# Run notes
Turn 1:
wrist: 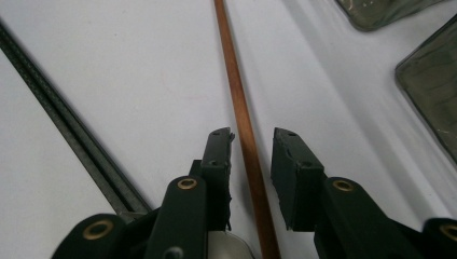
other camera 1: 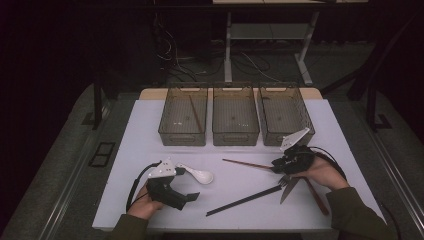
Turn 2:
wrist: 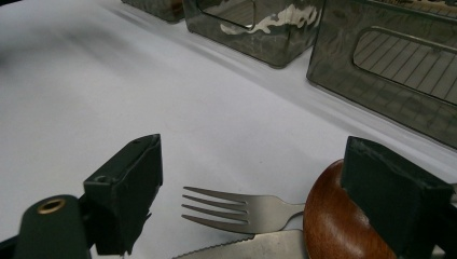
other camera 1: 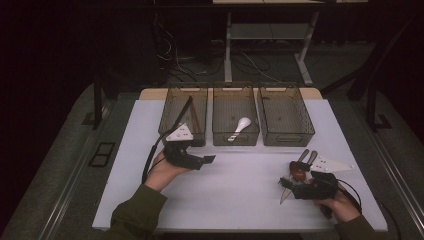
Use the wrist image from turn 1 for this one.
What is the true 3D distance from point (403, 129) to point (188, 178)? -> around 5 in
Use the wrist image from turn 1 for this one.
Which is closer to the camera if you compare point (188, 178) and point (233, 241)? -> point (188, 178)
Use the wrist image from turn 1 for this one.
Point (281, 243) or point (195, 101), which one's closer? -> point (281, 243)
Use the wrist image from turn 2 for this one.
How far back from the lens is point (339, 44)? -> around 7 in
